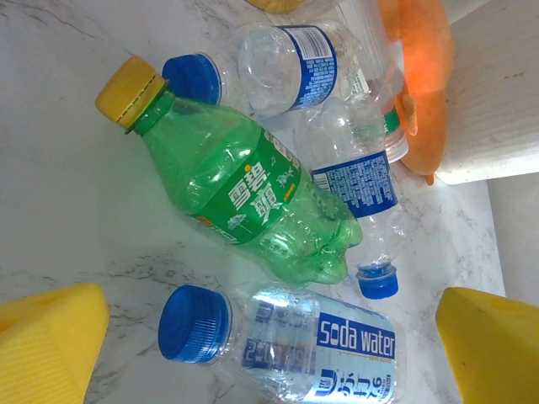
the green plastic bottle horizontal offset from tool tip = left: 2.1 cm
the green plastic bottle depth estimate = 15.0 cm
